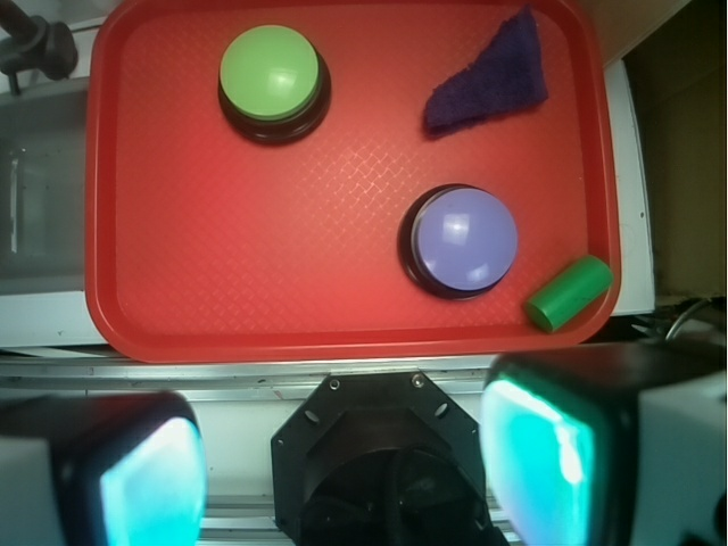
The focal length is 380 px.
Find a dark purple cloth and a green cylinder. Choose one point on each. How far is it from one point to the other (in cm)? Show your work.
Dark purple cloth: at (489, 74), depth ~ 27.9 cm
Green cylinder: at (569, 291), depth ~ 27.1 cm
Gap across the image ~ 17.5 cm
Depth gap = 27.9 - 27.1 = 0.8 cm
Total distance = sqrt(gap across the image**2 + depth gap**2) = sqrt(17.5**2 + 0.8**2) = 17.5 cm
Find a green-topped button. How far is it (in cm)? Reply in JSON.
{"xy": [274, 80], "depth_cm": 25.6}
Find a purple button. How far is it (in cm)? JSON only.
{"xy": [461, 241], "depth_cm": 26.1}
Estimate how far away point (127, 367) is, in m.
0.28
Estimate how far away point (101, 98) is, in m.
0.28
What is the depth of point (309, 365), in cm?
28.2
